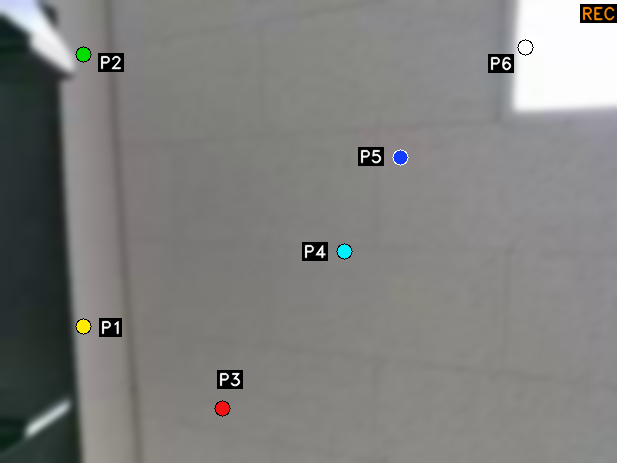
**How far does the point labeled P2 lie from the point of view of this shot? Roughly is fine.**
~1107 millimetres

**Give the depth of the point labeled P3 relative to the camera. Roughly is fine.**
~1255 millimetres

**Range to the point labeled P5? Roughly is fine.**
~1032 millimetres

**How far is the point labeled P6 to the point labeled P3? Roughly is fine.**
~1236 millimetres

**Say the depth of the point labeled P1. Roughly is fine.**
~1119 millimetres

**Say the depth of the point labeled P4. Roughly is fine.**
~1097 millimetres

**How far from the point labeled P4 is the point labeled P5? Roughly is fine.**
~274 millimetres

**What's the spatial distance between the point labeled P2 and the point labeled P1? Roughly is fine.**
~764 millimetres

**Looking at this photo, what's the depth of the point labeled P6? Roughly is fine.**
~948 millimetres

